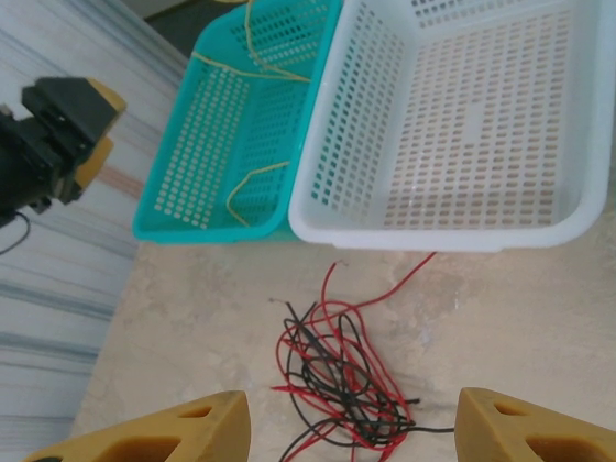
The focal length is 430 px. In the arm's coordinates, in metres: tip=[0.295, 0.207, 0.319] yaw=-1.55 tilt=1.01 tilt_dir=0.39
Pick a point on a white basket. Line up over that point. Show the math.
White basket: pixel (460, 131)
Where the gripper would land: (554, 443)
Error right in the image: about -0.036 m
Error up in the image: about 0.307 m
Image right, in the arm's axes = (cos(yaw), sin(yaw)) = (cos(-1.55), sin(-1.55)) = (0.021, -1.000)
Image up, in the arm's axes = (-sin(yaw), cos(yaw)) = (1.000, 0.021)
Move = error right * image right + error up * image up = -0.036 * (0.021, -1.000) + 0.307 * (1.000, 0.021) = (0.306, 0.042) m
Goal = tip + move = (0.295, 0.207) + (0.306, 0.042) = (0.601, 0.249) m
Length of the move = sqrt(0.306^2 + 0.042^2) = 0.309 m
Lined up before the move (within 0.02 m)? 0.309 >= 0.02, so no
